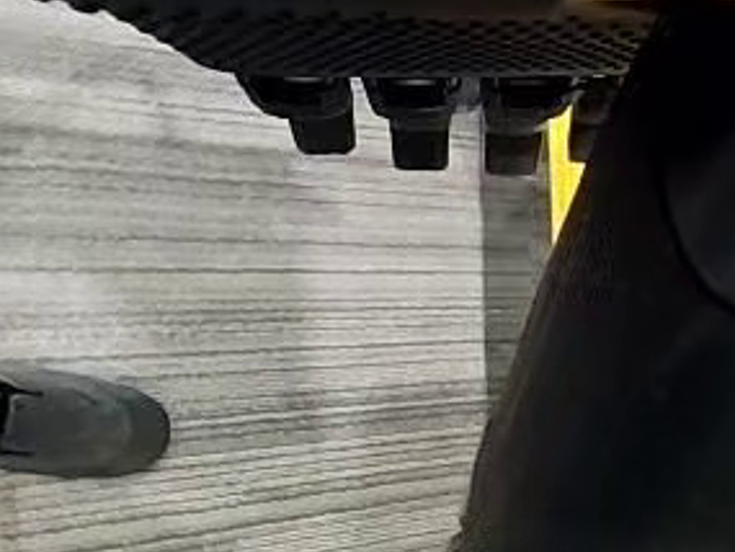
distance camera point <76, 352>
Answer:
57.7 cm
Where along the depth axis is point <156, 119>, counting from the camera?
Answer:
59.4 cm
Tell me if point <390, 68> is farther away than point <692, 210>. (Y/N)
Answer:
Y
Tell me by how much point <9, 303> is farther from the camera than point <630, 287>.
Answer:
48.4 cm
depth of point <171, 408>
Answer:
59.8 cm
